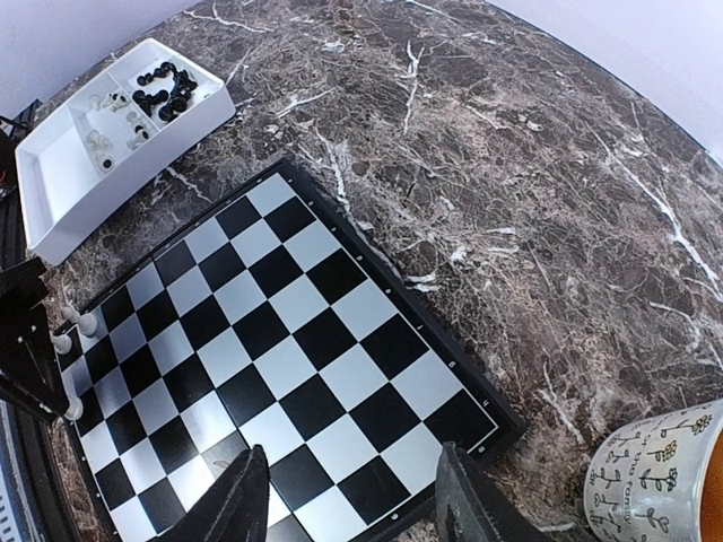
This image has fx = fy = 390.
**Across and up/down, how far is the patterned mug from where the TCP is pointing in centimetres?**
Just 14 cm right and 5 cm down.

**How far forward is the white pawn located at (86, 322), measured from the fingertips along where the gripper points in centimetres?**
16 cm or so.

**Can you tell how far the patterned mug is from the camera in centimetres?**
The patterned mug sits about 13 cm away.

**Left or right: where is the white pawn located at (86, 322) relative to the jaws?**
My answer: left.

